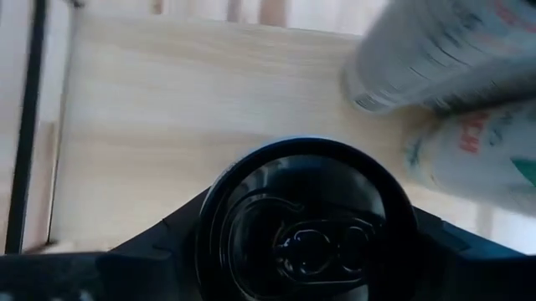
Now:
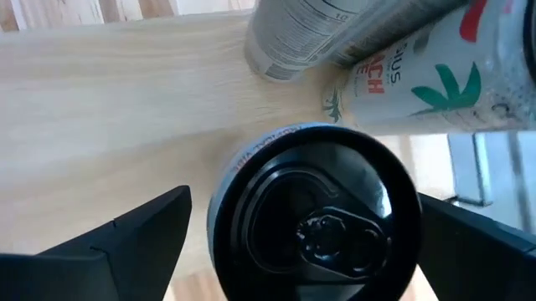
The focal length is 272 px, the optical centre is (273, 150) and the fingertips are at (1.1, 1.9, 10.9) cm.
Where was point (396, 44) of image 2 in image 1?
[507, 106]
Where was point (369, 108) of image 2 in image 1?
[455, 164]
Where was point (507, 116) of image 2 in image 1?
out of view
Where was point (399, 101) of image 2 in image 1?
[493, 167]
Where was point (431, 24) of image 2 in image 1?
out of view
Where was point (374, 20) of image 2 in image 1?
[489, 76]
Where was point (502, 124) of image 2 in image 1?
out of view
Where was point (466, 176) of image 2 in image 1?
out of view
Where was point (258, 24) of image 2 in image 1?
[362, 53]
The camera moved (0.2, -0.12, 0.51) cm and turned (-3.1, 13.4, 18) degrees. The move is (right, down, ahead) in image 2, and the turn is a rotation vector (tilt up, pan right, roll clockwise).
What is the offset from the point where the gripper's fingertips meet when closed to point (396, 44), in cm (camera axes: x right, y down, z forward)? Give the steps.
Match in image 1: (507, 106)
Lens distortion: small
Without the rotation = (507, 106) rotated by (3.1, -13.4, -18) degrees = (394, 46)
Shift in x = 394 - 396 = -2 px, too small to triangulate
Depth by eye ~ 14.2 cm
Right of the camera = (x - centre x) * depth / focal length = (396 - 273) * 14.2 / 272 = 6.4 cm
Down from the camera = (y - centre y) * depth / focal length = (44 - 150) * 14.2 / 272 = -5.5 cm
From the fingertips = (right, down, depth) - fingertips = (6.4, -5.5, 14.2) - (1.1, 1.9, 10.9) = (5.3, -7.4, 3.3) cm
Between the fingers? no
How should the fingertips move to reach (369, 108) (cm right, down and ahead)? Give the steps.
Match in image 1: (455, 164)
Lens distortion: small
Without the rotation = (455, 164) rotated by (3.1, -13.4, -18) degrees = (369, 107)
Shift in y = 107 - 108 = -1 px, too small to triangulate
Depth by eye ~ 16.4 cm
Right of the camera = (x - centre x) * depth / focal length = (369 - 273) * 16.4 / 272 = 5.8 cm
Down from the camera = (y - centre y) * depth / focal length = (108 - 150) * 16.4 / 272 = -2.5 cm
From the fingertips = (right, down, depth) - fingertips = (5.8, -2.5, 16.4) - (1.1, 1.9, 10.9) = (4.7, -4.4, 5.5) cm
Between the fingers? no
